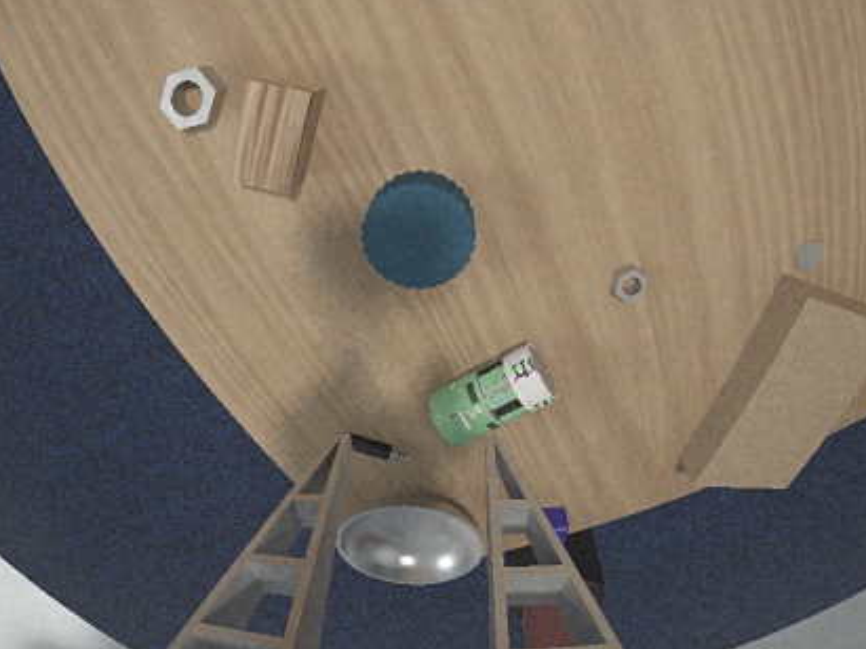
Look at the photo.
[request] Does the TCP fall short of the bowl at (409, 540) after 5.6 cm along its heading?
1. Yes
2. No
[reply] 1
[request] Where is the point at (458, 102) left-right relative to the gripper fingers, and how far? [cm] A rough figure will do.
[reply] 1 cm to the right
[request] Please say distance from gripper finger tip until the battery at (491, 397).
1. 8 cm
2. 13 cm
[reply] 2
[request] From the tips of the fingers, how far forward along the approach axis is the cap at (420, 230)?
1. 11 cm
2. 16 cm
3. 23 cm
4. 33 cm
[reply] 1
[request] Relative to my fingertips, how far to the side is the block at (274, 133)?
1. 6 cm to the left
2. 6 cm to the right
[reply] 1
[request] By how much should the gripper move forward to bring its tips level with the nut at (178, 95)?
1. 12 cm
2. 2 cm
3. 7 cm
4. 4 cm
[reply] 1
